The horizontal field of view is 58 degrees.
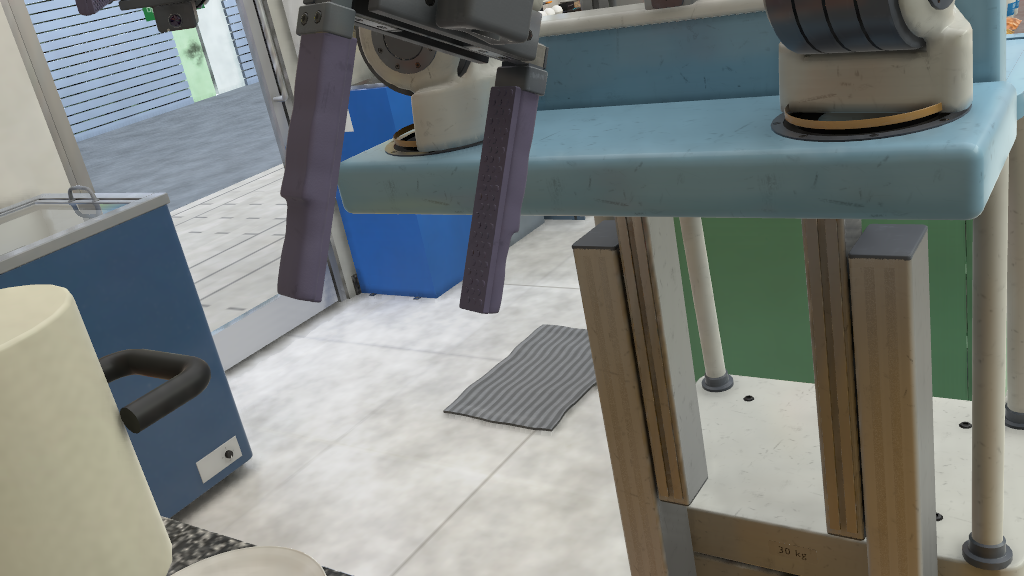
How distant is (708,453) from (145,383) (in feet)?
5.60

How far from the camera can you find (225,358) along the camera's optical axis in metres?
3.56

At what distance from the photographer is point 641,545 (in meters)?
1.17

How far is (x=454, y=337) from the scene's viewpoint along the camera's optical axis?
3.46m

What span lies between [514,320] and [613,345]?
2.43 m

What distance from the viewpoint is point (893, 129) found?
61.5 cm

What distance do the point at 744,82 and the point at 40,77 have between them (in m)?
2.74

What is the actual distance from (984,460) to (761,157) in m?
0.59

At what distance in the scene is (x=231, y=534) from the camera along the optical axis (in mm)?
2530

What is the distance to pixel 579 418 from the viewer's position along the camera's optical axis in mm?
2742

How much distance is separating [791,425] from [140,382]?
178.7 centimetres

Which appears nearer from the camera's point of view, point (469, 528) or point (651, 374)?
point (651, 374)

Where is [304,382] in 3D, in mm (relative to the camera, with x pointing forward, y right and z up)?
(3345, -744, -339)

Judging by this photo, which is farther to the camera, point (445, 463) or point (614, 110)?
point (445, 463)

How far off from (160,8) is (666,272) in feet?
1.85

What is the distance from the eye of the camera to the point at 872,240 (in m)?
0.89

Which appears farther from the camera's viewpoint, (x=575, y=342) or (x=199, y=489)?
(x=575, y=342)

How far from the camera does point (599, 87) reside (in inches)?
34.40

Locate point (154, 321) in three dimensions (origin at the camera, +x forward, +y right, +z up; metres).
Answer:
(2.513, -0.962, -0.090)

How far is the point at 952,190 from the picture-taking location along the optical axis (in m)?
0.57

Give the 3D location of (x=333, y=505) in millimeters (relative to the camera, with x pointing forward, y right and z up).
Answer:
(2565, -491, -598)

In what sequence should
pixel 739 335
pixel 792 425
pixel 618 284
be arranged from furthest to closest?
pixel 739 335 → pixel 792 425 → pixel 618 284

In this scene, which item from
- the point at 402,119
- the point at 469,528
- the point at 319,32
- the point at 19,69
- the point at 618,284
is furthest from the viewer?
the point at 402,119
